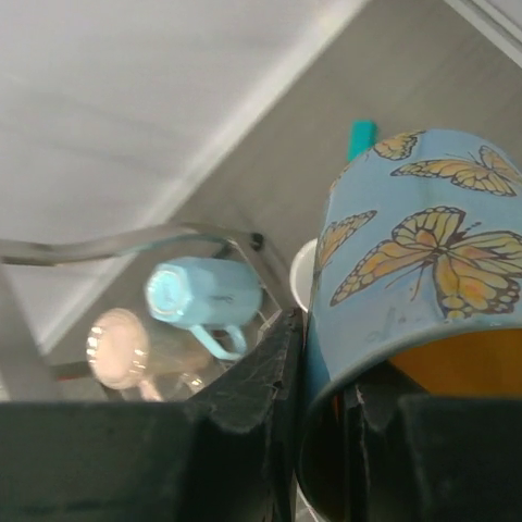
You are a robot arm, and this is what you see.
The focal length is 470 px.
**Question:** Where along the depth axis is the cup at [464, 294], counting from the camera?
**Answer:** The depth is 3.4 inches.

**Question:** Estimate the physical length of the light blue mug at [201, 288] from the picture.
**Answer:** Somewhere around 4.9 inches.

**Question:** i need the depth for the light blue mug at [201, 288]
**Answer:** Roughly 18.6 inches from the viewpoint.

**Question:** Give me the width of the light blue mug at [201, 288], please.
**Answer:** Roughly 3.2 inches.

